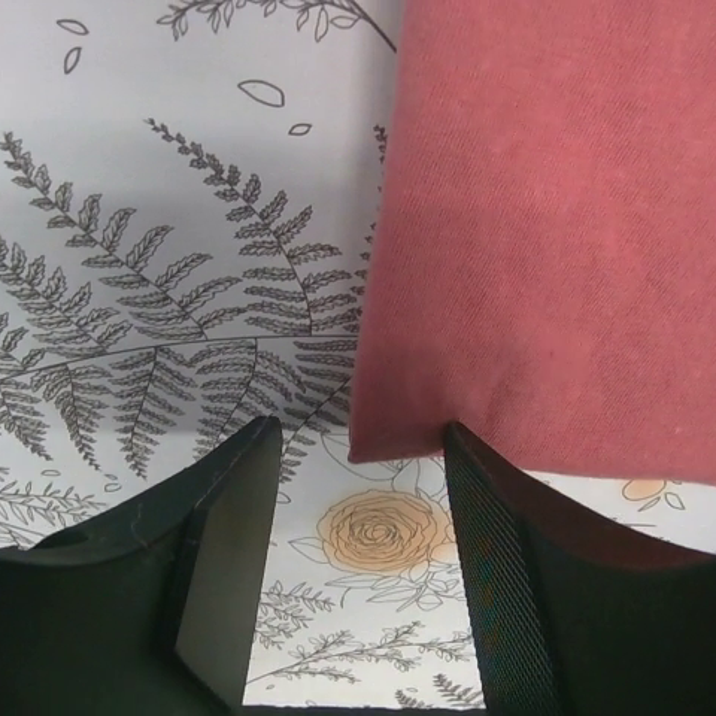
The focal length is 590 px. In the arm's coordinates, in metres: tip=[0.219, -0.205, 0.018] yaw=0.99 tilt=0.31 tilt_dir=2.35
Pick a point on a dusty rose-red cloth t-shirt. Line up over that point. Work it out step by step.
Dusty rose-red cloth t-shirt: at (610, 284)
Going straight down, the gripper lands at: (357, 434)
Offset right in the picture ≈ 0.050 m
Offset up in the picture ≈ 0.046 m
Picture right, in the arm's axes = (cos(yaw), sin(yaw)) = (cos(0.99), sin(0.99)) = (0.549, 0.836)
Picture up, in the arm's axes = (-sin(yaw), cos(yaw)) = (-0.836, 0.549)
Move = offset right · picture right + offset up · picture up = 0.050 · (0.549, 0.836) + 0.046 · (-0.836, 0.549) = (-0.011, 0.067) m
Goal = tip + move = (0.219, -0.205) + (-0.011, 0.067) = (0.208, -0.138) m
Length of the move = √((-0.011)² + 0.067²) = 0.068 m
Lined up before the move (within 0.02 m)? 0.068 ≥ 0.02, so no
